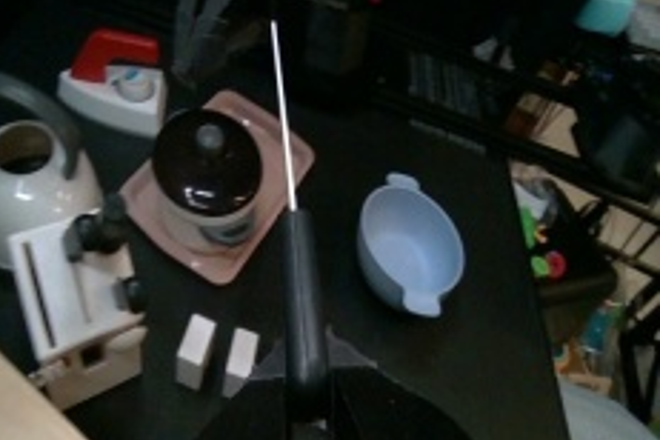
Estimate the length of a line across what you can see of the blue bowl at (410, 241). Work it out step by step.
Actual size ≈ 11.5 cm
Edge pixels: (371, 288), (444, 215)
Size in pixels = √((444 − 371)² + (288 − 215)²) = 103 px
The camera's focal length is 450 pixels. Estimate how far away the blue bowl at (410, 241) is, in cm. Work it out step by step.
Depth = focal length × actual size / size in pixels = 450 × 11.5 / 103 = 50.2 cm
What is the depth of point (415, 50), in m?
0.760
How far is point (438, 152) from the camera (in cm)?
63.8
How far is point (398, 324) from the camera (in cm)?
48.1
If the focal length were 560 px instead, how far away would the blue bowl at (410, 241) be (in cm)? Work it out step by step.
Depth = focal length × actual size / size in pixels = 560 × 11.5 / 103 = 62.5 cm
